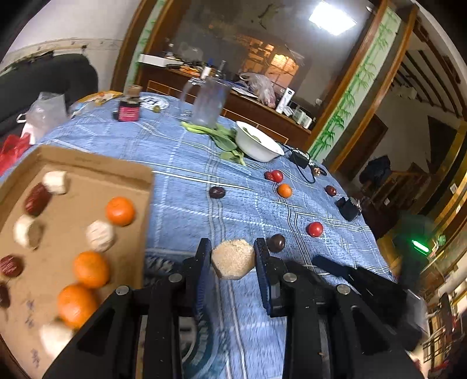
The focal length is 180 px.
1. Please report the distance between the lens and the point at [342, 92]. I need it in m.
0.772
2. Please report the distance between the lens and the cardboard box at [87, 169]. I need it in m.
0.187
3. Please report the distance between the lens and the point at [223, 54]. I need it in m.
0.907
